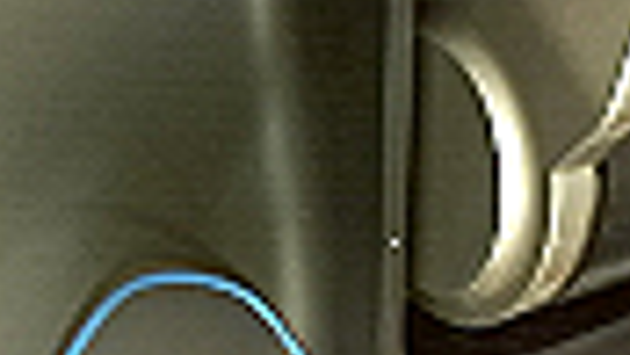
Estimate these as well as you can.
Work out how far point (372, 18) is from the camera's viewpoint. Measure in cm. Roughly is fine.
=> 22
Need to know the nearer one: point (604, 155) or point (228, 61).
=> point (604, 155)
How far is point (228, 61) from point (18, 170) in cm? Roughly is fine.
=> 8
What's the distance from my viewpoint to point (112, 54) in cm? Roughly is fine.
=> 22
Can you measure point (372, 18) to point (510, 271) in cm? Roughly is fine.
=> 10
